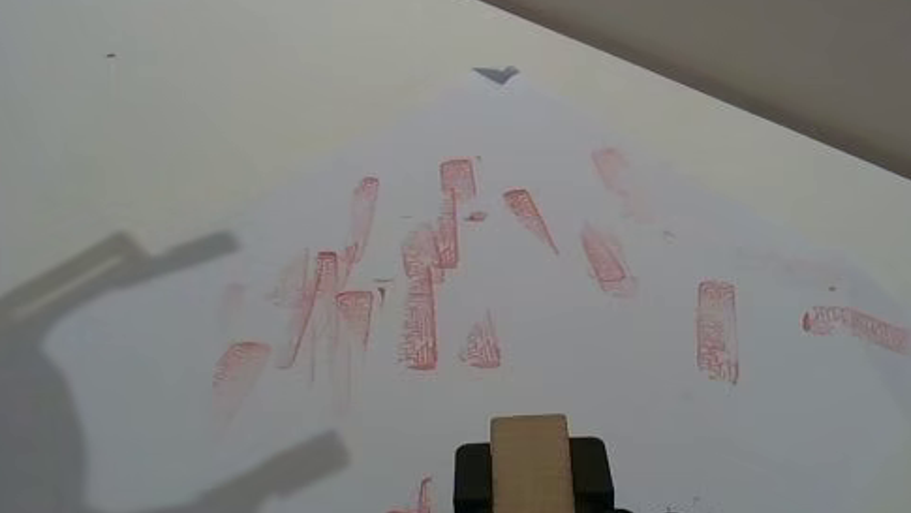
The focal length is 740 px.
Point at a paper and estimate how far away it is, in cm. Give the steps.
Position in the image: (489, 258)
Opposite edges: (88, 438), (910, 311)
Size in pixels = sqrt((910 - 88)^2 + (438 - 311)^2) = 832 px
Physical size ≈ 26.2 cm
Depth = focal length * physical size / size in pixels = 740 * 26.2 / 832 = 23.3 cm
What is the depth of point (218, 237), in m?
0.25
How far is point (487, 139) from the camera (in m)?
0.29
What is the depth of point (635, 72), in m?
0.34
